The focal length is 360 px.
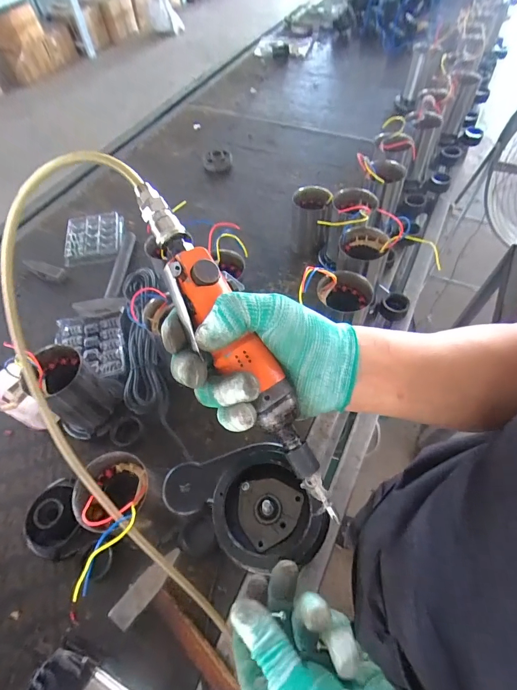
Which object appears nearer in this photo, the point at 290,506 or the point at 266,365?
the point at 266,365

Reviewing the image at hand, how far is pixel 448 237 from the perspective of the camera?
65.84 inches

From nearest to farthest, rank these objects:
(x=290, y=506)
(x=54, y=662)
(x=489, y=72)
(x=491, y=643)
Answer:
(x=491, y=643), (x=290, y=506), (x=54, y=662), (x=489, y=72)

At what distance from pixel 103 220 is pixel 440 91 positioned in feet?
3.100

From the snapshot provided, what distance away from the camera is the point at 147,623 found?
49.9 cm

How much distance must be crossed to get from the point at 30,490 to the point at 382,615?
56.9 centimetres

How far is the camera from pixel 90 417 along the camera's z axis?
0.586 metres

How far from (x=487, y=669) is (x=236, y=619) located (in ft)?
0.514

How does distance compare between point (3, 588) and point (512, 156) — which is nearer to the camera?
point (3, 588)

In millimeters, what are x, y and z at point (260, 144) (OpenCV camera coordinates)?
(6, -651, 1156)

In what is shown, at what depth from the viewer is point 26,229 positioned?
918 mm

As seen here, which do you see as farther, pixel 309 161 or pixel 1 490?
pixel 309 161

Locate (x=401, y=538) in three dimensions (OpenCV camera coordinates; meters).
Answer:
(0.141, 0.191, 0.353)

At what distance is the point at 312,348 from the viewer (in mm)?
248

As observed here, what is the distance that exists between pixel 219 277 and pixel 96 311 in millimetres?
622

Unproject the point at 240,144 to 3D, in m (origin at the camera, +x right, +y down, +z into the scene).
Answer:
(-0.060, -0.653, 1.160)

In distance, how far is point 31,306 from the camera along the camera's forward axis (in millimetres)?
812

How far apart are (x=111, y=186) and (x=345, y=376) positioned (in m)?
1.175

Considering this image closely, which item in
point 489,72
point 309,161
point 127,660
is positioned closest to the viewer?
point 127,660

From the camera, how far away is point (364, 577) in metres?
0.402

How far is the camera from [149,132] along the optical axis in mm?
1242

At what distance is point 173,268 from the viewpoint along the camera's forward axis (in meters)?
0.249

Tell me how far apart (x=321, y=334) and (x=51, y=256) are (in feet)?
2.904
